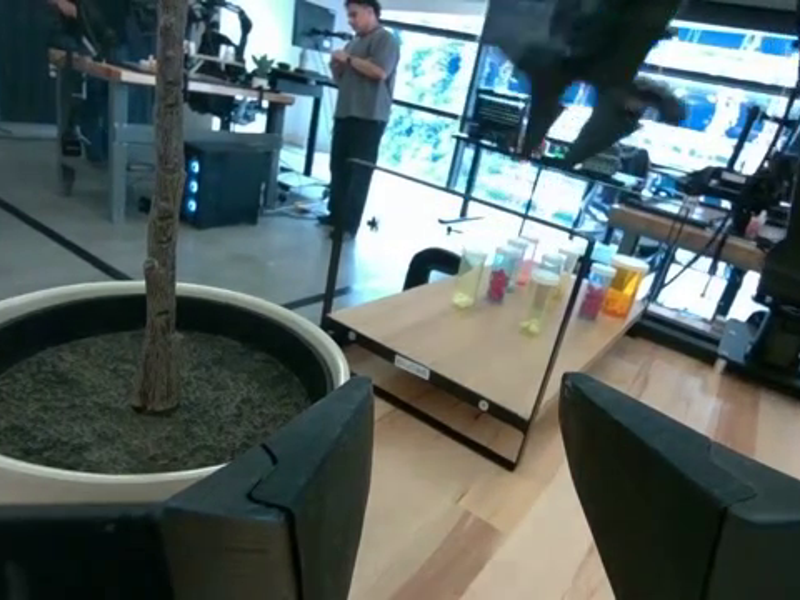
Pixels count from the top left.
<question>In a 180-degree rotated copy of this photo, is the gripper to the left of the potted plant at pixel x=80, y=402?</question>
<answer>yes</answer>
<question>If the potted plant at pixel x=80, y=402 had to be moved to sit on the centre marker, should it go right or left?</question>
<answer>right</answer>
